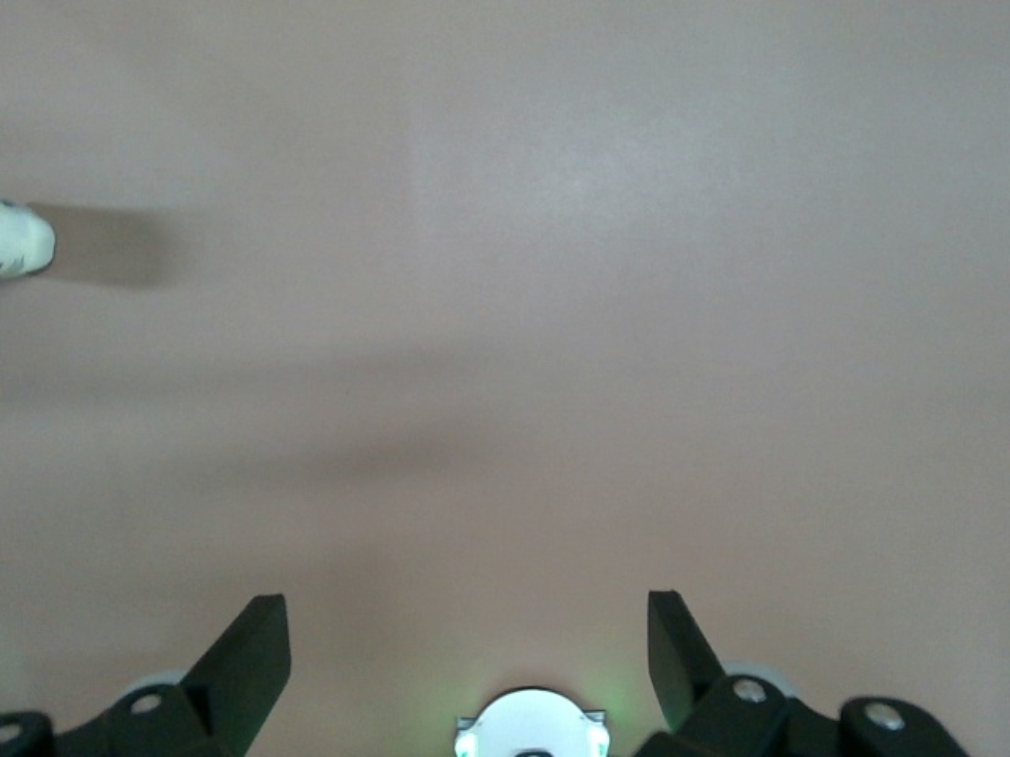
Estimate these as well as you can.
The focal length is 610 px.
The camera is 0.65 metres above the work surface.
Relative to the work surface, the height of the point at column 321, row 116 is 0.00 metres.
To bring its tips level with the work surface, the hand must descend 0.51 metres.
